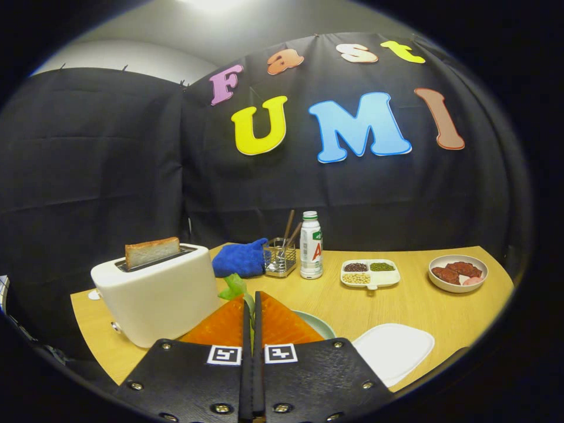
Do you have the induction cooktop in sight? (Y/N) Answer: N
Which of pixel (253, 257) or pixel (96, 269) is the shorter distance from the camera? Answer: pixel (96, 269)
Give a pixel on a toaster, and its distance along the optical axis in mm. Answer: (157, 294), 214 mm
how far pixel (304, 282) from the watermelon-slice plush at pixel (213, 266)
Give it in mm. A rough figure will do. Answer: I can't find the watermelon-slice plush in this picture.
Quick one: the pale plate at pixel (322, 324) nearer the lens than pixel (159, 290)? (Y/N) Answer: N
